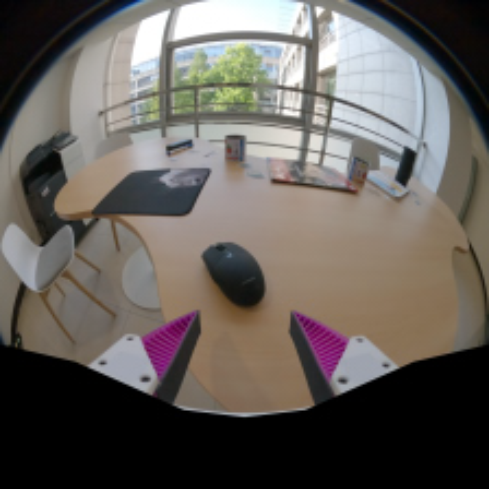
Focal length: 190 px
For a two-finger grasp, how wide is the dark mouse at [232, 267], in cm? 5.9 centimetres
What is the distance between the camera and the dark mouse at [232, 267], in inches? 9.2 inches
